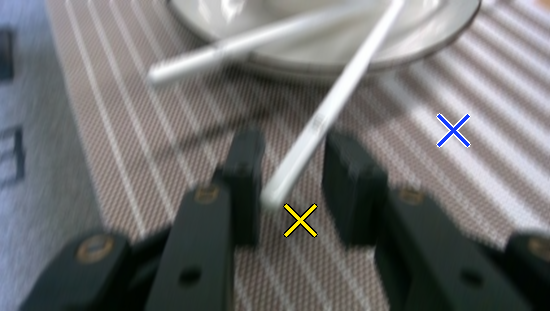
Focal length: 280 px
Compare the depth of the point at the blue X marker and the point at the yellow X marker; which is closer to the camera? Should be the point at the yellow X marker.
